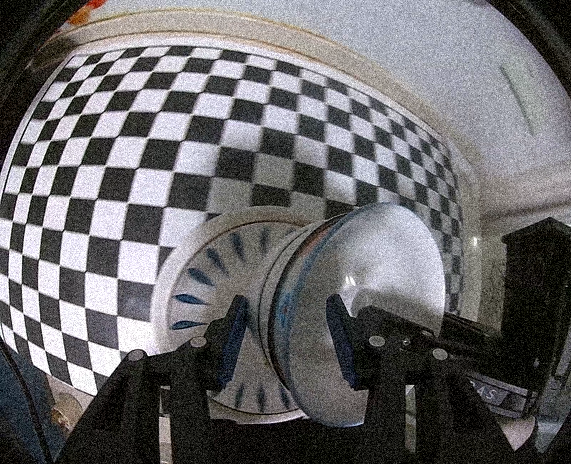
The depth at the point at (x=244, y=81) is 251 mm.
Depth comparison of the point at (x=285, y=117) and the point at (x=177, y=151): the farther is the point at (x=285, y=117).
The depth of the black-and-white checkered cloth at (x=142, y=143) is 205 mm.
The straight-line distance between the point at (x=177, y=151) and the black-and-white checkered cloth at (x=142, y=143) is 52 mm.
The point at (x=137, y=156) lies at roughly 203 mm from the camera.
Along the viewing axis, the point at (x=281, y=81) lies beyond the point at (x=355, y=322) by 174 mm.
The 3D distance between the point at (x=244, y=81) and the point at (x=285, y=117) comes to 87 mm.
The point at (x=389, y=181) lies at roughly 316 mm from the camera.
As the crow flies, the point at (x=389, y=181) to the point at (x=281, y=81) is 233 mm.
